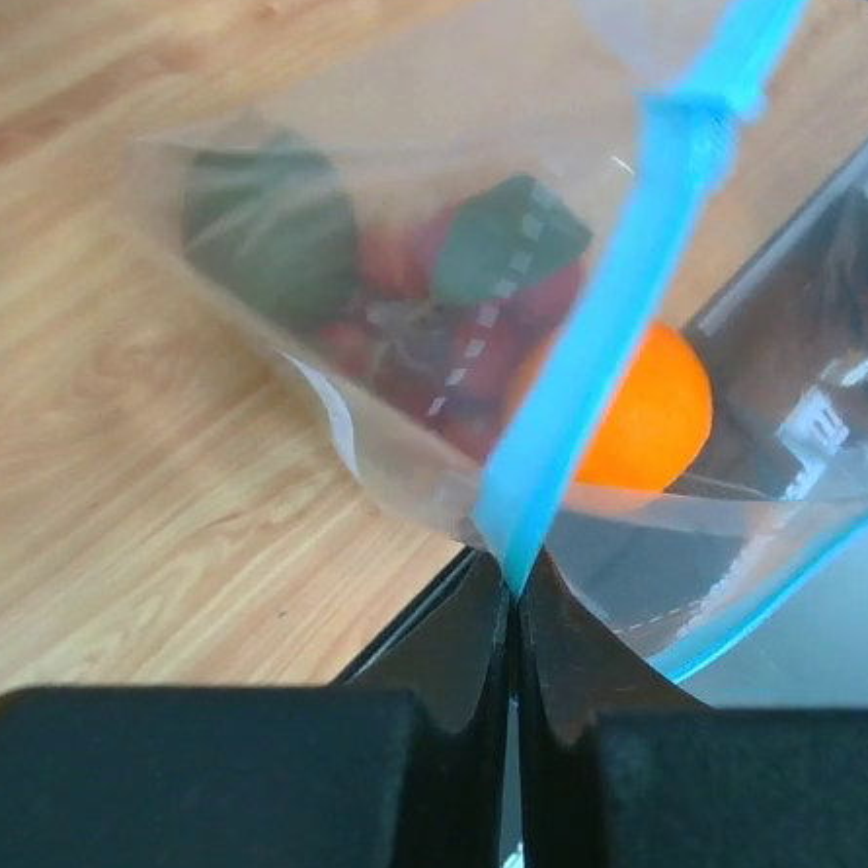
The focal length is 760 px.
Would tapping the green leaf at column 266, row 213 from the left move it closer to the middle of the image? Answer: yes
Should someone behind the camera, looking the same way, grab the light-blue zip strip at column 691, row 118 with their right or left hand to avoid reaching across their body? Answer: right
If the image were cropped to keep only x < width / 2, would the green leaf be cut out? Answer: no
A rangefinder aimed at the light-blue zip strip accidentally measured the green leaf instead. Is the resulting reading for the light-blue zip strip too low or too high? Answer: too high
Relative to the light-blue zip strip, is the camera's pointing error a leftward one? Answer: yes
